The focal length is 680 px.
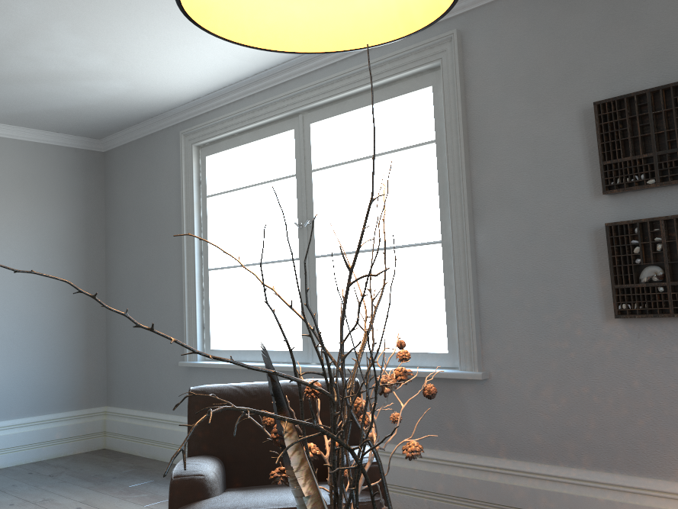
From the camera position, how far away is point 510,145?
3.35 metres

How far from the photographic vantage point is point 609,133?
295 centimetres

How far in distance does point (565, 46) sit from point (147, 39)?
233 cm

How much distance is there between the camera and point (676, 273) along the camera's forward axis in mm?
2797

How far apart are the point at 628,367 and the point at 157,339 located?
3.74 meters

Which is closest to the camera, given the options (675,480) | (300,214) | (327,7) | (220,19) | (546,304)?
(220,19)

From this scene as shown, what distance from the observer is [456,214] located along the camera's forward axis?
354 centimetres

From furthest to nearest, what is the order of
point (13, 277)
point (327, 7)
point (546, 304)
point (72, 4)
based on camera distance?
point (13, 277), point (72, 4), point (546, 304), point (327, 7)

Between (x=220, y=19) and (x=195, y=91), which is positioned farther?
(x=195, y=91)

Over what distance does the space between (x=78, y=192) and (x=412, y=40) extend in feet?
11.7

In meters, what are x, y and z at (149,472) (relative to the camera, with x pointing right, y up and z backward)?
(-1.37, -1.58, -4.93)

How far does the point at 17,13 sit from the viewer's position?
353cm

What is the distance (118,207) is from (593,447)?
4468 millimetres

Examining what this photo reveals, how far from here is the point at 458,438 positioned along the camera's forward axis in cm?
351

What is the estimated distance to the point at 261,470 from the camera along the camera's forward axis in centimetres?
299

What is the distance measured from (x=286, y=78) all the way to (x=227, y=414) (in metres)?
2.39

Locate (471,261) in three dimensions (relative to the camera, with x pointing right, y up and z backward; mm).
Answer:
(676, -35, -3446)

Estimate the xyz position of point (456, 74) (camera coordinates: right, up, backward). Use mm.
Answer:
(616, 944, -3531)

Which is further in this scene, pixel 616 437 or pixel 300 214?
pixel 300 214

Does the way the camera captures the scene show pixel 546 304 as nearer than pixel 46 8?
Yes

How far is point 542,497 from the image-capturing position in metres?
3.14

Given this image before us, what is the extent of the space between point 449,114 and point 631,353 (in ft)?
4.93

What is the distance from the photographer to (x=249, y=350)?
15.6 ft
